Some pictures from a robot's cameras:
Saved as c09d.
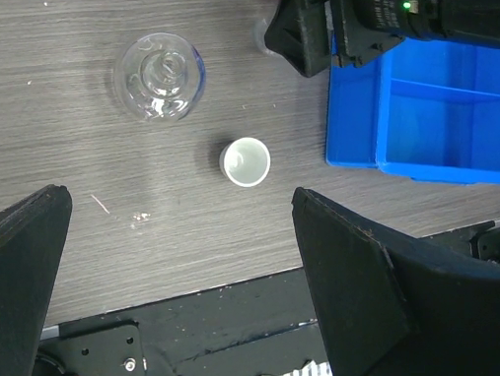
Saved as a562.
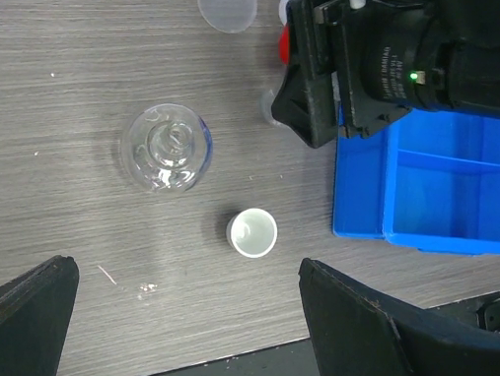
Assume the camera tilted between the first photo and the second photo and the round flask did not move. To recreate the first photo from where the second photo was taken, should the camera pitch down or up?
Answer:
down
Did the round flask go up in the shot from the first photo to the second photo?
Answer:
no
